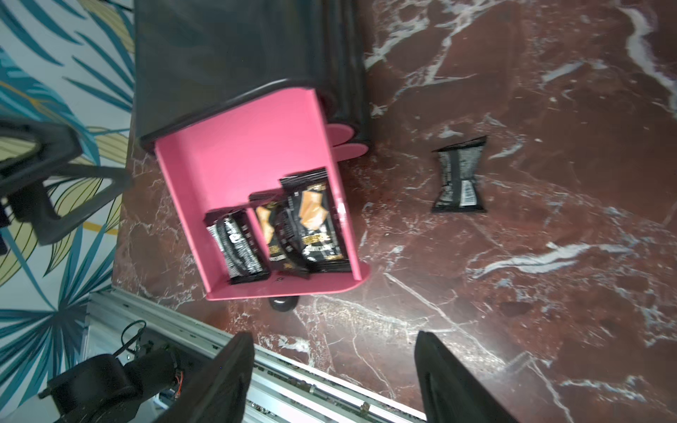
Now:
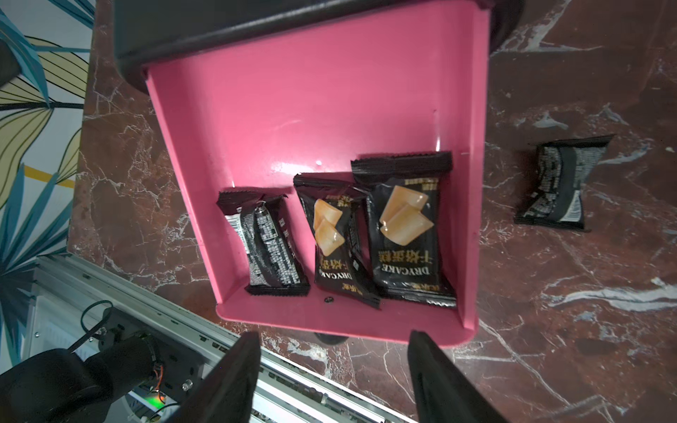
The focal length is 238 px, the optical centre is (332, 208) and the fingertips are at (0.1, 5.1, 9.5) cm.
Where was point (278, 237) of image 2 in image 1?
[241, 238]
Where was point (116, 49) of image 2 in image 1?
[136, 135]
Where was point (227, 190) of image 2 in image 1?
[210, 211]
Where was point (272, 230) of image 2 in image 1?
[237, 233]
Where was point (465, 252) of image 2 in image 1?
[342, 226]
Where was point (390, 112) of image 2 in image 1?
[297, 145]
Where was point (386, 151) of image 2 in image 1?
[300, 169]
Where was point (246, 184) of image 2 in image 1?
[223, 205]
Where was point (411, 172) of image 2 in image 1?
[313, 181]
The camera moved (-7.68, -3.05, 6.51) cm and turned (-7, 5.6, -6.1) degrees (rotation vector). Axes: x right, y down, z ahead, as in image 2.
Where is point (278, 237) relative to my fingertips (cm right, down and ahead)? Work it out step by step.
In image 1: (241, 238)
Lens distortion: small
With the camera's turn undone = (241, 238) rotated by (7, -5.6, 6.1) degrees = (213, 198)
Parallax in x = 213 - 278 = -65 px
Pixels from centre = 213 - 332 = -119 px
Depth = (focal length * move right - pixels from centre * move ahead) / parallax = (238 * (-7.68) - (-119) * 6.51) / (-65) = (-1827.84 - (-774.69)) / (-65) = -1053.15 / (-65) = 16.2 cm
Right of the camera = (x - centre x) * depth / focal length = (278 - 332) * 16.2 / 238 = -3.7 cm
Down from the camera = (y - centre y) * depth / focal length = (237 - 208) * 16.2 / 238 = 2.0 cm
Offset = (right, down, depth) - fingertips = (-3.7, 2.0, 16.2) - (0.1, 5.1, 9.5) = (-3.8, -3.1, 6.7) cm
If I closed now, would that point be between the fingertips? no
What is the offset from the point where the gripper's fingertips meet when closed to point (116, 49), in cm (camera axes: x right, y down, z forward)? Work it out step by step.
In image 1: (136, 135)
Lens distortion: small
With the camera's turn undone = (136, 135) rotated by (7, -5.6, 6.1) degrees = (93, 68)
Parallax in x = 93 - 116 = -23 px
Pixels from centre = 93 - 332 = -239 px
Depth = (focal length * move right - pixels from centre * move ahead) / parallax = (238 * (-7.68) - (-239) * 6.51) / (-23) = (-1827.84 - (-1555.89)) / (-23) = -271.95 / (-23) = 11.8 cm
Right of the camera ~ -10.8 cm
Down from the camera ~ -7.4 cm
Offset = (right, down, depth) - fingertips = (-10.8, -7.4, 11.8) - (0.1, 5.1, 9.5) = (-10.9, -12.5, 2.3) cm
If I closed now, would that point be between the fingertips? no
